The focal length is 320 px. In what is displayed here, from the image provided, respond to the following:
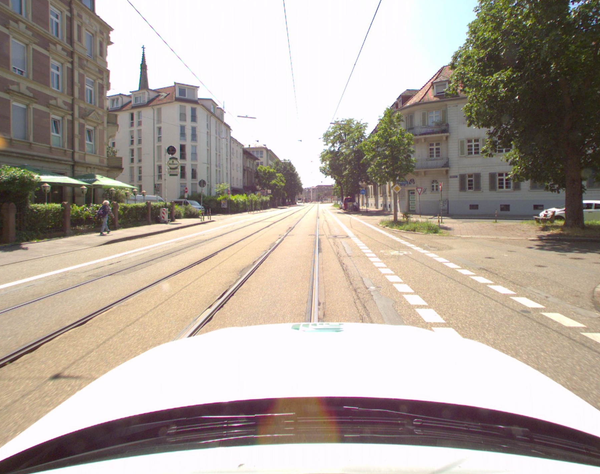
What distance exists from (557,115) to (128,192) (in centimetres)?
2774

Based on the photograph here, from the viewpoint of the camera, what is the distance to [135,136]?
47.5 meters

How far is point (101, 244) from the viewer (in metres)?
13.2

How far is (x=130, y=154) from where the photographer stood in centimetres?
4866

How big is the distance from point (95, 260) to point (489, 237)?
14.5m

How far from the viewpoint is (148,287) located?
6.23 metres

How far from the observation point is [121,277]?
7.28 metres

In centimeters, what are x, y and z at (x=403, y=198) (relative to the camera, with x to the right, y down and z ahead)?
(1131, -414, 3473)

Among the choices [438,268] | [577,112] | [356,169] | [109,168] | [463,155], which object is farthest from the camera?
[356,169]

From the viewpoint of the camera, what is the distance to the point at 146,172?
47191 mm

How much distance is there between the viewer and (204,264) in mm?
8394

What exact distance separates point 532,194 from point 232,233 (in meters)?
26.5

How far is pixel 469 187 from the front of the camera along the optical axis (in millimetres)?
30046

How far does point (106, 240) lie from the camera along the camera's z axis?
14.1 metres

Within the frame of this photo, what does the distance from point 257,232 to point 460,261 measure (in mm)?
10611

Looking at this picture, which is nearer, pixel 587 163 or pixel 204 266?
pixel 204 266

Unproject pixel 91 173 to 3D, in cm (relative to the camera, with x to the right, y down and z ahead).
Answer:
(-1541, -469, 2432)

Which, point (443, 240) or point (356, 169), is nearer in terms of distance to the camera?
point (443, 240)

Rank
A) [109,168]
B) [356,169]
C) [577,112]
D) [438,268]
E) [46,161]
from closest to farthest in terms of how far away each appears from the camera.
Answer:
[438,268] → [577,112] → [46,161] → [109,168] → [356,169]

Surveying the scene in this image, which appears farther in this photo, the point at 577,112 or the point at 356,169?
the point at 356,169

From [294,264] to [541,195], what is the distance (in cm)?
2880

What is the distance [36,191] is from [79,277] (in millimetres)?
7760

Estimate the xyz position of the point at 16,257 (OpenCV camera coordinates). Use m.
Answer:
(-8.77, 0.57, 10.59)
